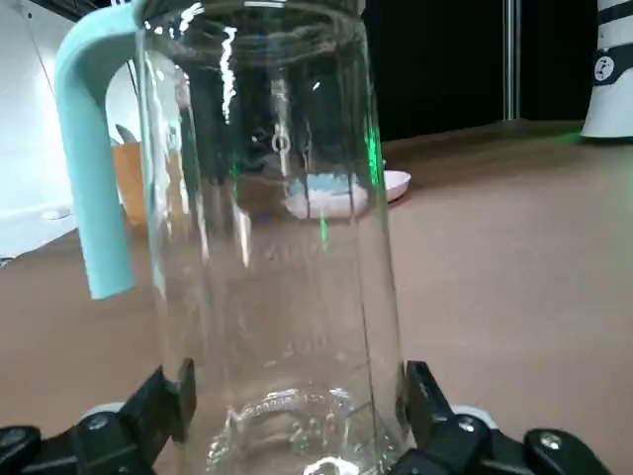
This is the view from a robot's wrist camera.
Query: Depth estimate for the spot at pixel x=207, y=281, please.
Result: 5.2 inches
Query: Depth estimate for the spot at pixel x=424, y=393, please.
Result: 4.5 inches
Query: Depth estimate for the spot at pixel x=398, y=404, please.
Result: 5.9 inches
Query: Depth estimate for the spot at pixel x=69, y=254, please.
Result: 20.6 inches
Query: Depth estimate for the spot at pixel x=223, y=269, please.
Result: 5.2 inches
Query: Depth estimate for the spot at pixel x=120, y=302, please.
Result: 13.2 inches
